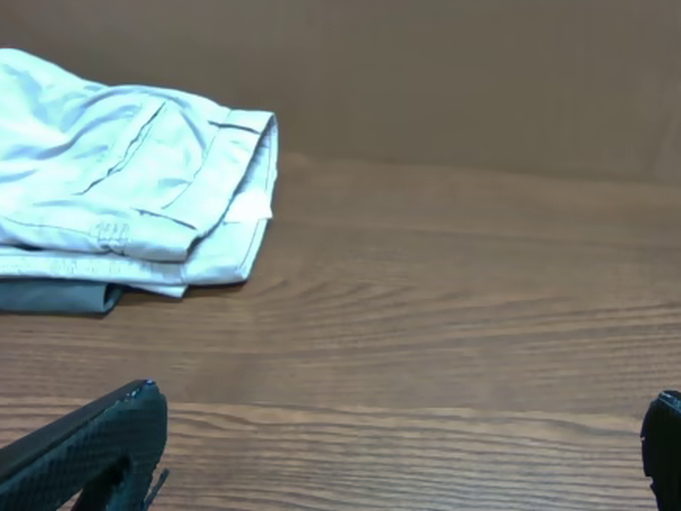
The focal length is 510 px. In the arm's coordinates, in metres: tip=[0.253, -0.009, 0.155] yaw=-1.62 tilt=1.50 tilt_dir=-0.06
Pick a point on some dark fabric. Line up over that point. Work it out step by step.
Dark fabric: at (17, 294)
Where the gripper would land: below the image
Gap right in the image ≈ -0.239 m
Gap up in the image ≈ 0.196 m
Image right, in the arm's axes = (cos(yaw), sin(yaw)) = (cos(-1.62), sin(-1.62)) = (-0.049, -0.999)
Image up, in the arm's axes = (-sin(yaw), cos(yaw)) = (0.999, -0.049)
Move = gap right × image right + gap up × image up = -0.239 × (-0.049, -0.999) + 0.196 × (0.999, -0.049) = (0.208, 0.229) m
New position = tip + move = (0.253, -0.009) + (0.208, 0.229) = (0.461, 0.220) m
Length of the move = √(0.208² + 0.229²) = 0.309 m
Lined up before the move (within 0.02 m)? 0.309 ≥ 0.02, so no
